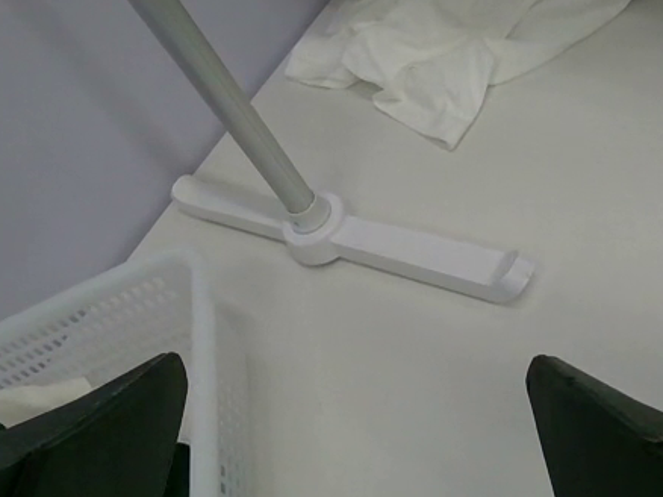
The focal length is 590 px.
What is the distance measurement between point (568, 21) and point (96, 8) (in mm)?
399

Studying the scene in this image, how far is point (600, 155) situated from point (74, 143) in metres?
0.45

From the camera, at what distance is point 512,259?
0.38 meters

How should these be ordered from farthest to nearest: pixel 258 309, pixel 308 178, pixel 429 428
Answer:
1. pixel 308 178
2. pixel 258 309
3. pixel 429 428

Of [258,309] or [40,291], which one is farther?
[40,291]

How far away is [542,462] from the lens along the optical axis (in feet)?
1.05

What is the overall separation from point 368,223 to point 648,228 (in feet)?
0.64

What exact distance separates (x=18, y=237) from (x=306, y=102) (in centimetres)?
29.8

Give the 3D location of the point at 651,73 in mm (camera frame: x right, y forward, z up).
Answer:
(236, 429, 129)

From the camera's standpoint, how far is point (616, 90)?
435 millimetres

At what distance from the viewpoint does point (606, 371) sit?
33.1 centimetres

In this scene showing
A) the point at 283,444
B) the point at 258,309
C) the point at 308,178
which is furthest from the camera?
the point at 308,178

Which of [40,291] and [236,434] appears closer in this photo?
[236,434]

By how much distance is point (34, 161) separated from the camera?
0.54m

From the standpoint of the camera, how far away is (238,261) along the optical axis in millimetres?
536

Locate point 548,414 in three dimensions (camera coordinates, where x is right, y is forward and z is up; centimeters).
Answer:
(5.0, 13.1, -3.8)

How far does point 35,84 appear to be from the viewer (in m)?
0.52

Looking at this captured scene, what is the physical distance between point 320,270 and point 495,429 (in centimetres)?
19.8

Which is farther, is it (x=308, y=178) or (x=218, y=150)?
(x=218, y=150)

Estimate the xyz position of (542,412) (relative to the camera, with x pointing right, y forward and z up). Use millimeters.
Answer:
(50, 135, -39)

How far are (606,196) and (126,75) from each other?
43.3 cm

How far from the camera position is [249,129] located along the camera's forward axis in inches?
15.95

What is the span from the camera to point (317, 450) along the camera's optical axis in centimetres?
39.6
